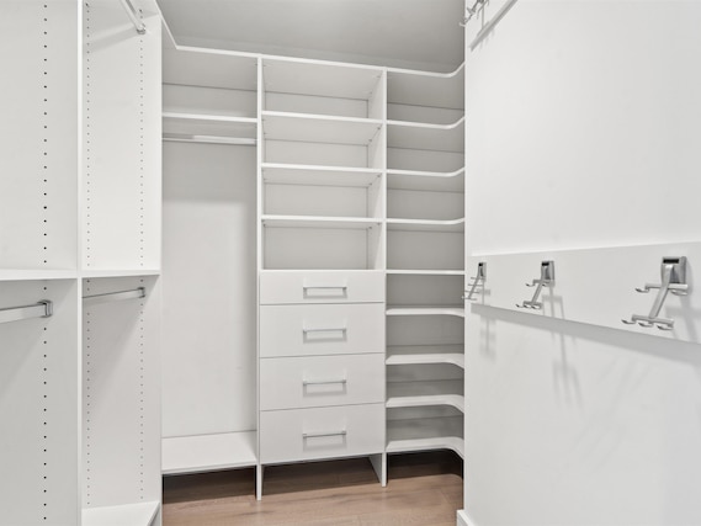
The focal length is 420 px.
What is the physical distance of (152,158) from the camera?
167 centimetres

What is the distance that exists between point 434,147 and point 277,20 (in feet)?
3.60

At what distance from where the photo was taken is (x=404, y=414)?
8.21 ft

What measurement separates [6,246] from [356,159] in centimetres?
185

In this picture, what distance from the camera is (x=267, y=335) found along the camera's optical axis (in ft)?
6.59

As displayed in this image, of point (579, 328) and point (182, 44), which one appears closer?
point (579, 328)

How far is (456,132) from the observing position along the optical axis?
227 cm

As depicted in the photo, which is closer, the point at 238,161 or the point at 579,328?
the point at 579,328

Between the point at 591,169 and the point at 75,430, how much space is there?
135 cm

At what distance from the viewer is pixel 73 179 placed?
0.93 metres

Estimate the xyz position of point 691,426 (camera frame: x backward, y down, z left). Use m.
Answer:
(-0.76, 0.31, -0.64)

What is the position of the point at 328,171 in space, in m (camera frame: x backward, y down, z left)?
(-2.14, -0.47, 0.11)

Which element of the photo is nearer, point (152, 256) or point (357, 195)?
point (152, 256)

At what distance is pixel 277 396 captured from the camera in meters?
2.01

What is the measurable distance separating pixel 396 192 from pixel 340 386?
1188mm

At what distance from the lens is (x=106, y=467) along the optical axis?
5.39ft

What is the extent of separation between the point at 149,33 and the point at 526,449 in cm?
204

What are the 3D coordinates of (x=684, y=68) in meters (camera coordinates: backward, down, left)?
(-0.77, -0.37, -0.64)

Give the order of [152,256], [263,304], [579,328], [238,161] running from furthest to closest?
[238,161] → [263,304] → [152,256] → [579,328]

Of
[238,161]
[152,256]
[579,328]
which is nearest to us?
[579,328]

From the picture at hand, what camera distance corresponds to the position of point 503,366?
4.69 feet

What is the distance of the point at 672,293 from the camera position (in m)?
0.77

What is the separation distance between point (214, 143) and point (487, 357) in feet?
5.98
